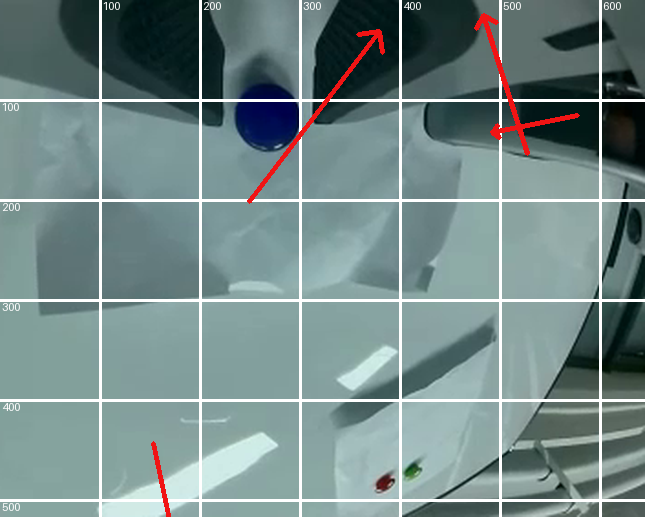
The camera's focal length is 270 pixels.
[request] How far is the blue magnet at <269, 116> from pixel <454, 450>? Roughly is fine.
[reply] 51 cm
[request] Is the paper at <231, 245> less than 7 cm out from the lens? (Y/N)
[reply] N
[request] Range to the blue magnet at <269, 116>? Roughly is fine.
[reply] 11 cm
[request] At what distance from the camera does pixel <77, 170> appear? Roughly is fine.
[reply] 8 cm
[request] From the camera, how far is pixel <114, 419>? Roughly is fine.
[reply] 12 cm
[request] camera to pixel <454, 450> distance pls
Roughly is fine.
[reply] 38 cm
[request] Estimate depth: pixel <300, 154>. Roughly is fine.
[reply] 13 cm
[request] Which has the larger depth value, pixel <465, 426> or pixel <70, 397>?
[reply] pixel <465, 426>
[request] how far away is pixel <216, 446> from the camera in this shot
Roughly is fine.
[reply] 16 cm
